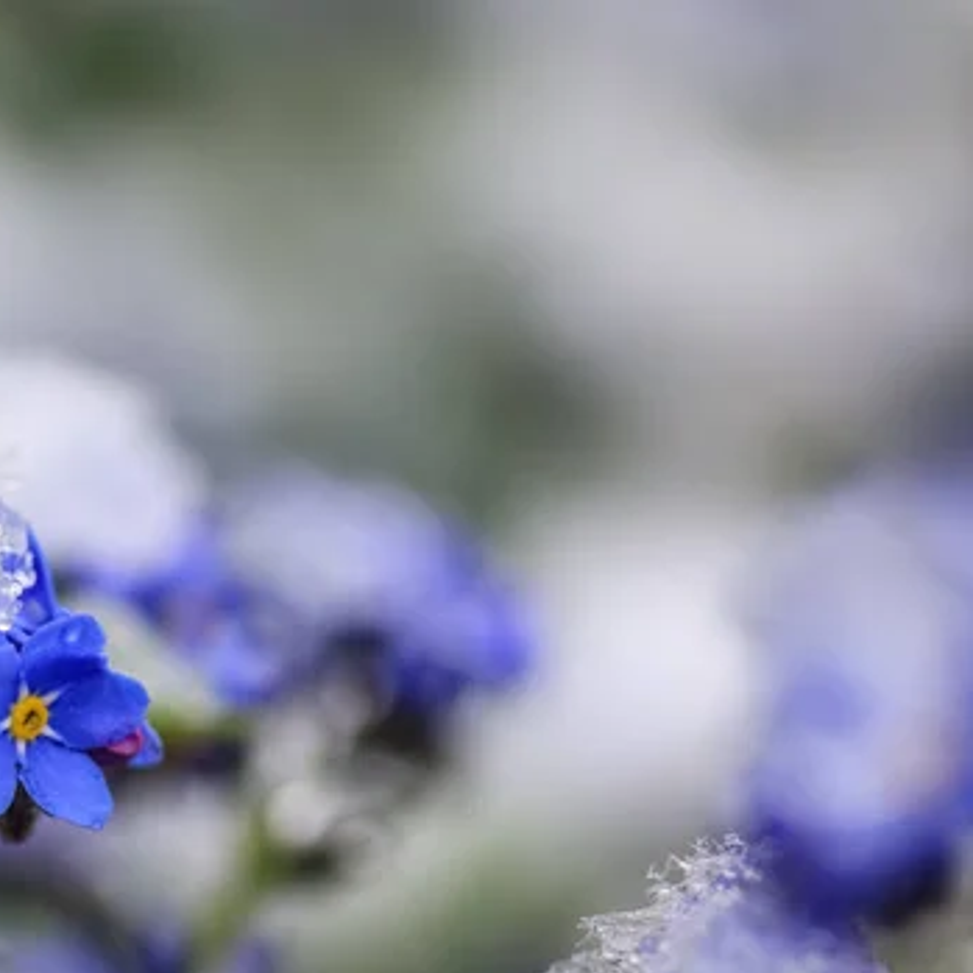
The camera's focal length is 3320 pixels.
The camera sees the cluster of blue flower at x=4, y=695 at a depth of 119mm.
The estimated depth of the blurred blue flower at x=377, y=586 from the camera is 181mm.
